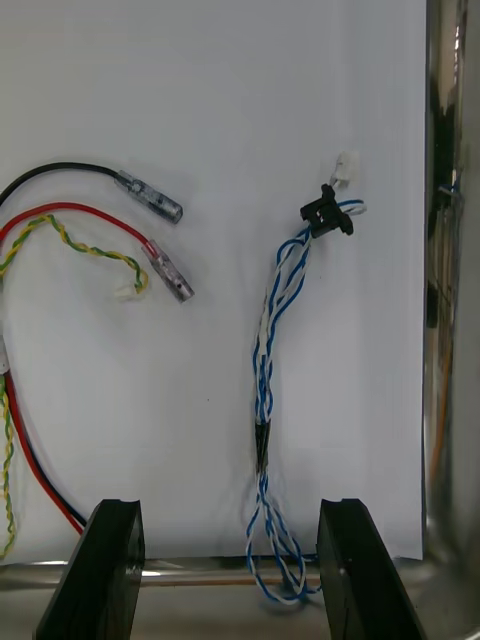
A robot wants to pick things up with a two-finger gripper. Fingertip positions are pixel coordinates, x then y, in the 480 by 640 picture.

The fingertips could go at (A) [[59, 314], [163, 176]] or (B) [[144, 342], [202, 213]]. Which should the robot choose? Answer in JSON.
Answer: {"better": "A", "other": "slips"}

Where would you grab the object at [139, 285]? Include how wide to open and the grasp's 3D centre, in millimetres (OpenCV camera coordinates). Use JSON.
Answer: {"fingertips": [[93, 319], [141, 184]], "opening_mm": 48, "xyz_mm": [-37, -20, 127]}

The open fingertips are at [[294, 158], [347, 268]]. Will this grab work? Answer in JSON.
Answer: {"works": true}

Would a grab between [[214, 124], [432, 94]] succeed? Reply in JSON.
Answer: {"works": false, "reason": "misses"}

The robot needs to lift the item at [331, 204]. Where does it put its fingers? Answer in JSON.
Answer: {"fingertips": [[273, 246], [373, 185]]}

